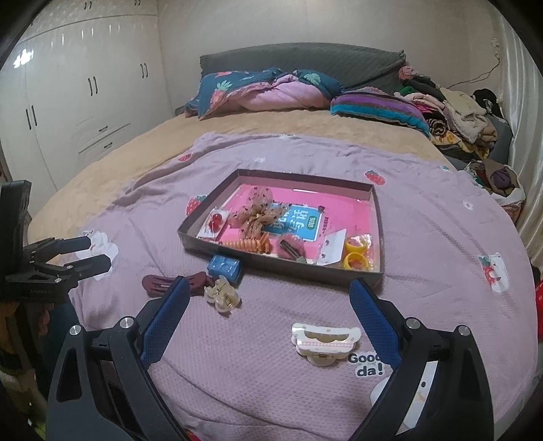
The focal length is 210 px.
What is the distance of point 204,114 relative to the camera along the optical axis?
126.8 cm

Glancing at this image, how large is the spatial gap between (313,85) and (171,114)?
7.457 feet

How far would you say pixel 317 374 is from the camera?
17.6 cm

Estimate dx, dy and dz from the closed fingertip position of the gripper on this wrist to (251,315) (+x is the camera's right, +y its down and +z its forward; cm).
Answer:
(-2.3, 7.7, 10.9)

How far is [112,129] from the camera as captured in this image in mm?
1671

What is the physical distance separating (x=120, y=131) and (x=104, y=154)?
345mm

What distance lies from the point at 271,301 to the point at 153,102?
9.659ft

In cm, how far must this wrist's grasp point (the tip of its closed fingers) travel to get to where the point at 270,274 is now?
15.4

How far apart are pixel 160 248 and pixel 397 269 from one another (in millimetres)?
386

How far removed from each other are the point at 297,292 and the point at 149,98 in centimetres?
292.4

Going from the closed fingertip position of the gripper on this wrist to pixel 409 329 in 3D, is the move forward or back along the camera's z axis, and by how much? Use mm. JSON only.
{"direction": "back", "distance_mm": 68}

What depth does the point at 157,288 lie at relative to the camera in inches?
10.31

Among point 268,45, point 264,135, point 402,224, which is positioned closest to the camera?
point 402,224

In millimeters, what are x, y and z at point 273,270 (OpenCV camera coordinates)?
(6, 64, 277)

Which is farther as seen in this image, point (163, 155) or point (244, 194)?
point (163, 155)

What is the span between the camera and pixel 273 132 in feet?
2.669

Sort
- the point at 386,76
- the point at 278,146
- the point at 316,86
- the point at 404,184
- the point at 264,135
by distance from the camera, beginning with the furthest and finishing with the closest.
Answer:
the point at 386,76 > the point at 316,86 > the point at 264,135 > the point at 278,146 > the point at 404,184

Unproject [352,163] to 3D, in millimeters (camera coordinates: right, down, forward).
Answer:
(227, -164, 524)

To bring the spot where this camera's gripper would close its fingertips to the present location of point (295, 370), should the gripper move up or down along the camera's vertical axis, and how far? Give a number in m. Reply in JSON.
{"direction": "down", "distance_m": 0.123}

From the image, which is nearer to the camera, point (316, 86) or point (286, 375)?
point (286, 375)

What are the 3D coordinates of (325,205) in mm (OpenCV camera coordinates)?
(110, -35, 395)

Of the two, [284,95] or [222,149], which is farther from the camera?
[284,95]

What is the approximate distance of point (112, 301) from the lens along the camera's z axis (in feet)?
0.821

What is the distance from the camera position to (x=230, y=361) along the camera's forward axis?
7.60 inches

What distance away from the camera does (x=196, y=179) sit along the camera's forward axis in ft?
1.622

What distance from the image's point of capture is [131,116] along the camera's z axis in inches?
73.53

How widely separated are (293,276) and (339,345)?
0.375 feet
